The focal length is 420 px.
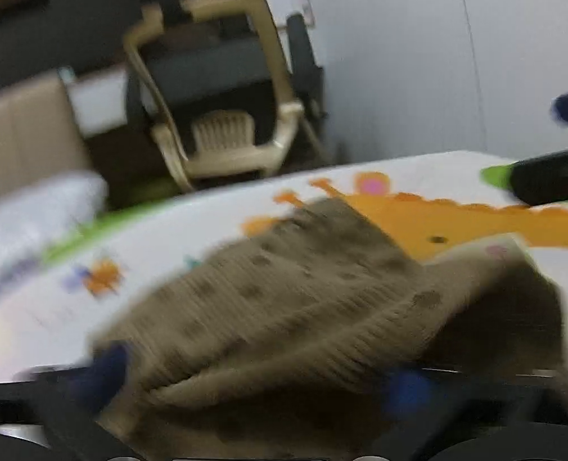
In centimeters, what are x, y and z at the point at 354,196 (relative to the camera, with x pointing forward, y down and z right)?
(47.1, -3.8, 7.9)

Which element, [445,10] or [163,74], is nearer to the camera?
[445,10]

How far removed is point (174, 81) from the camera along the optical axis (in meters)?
1.315

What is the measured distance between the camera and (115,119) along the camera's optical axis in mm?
1313

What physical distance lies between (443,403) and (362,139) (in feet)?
5.000

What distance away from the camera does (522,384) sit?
0.272 feet

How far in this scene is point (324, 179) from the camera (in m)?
0.522

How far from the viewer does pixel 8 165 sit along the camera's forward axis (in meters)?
1.128

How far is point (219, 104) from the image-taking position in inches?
50.45

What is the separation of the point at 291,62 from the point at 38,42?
3.573ft

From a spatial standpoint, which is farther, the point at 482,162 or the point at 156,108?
the point at 156,108

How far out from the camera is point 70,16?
142.1 cm

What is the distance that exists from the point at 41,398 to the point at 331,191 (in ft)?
1.431

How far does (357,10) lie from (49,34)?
119.8 cm

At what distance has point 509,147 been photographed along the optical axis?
899mm

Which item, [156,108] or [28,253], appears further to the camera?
[156,108]

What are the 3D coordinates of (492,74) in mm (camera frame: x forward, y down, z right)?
(856, -364, 493)
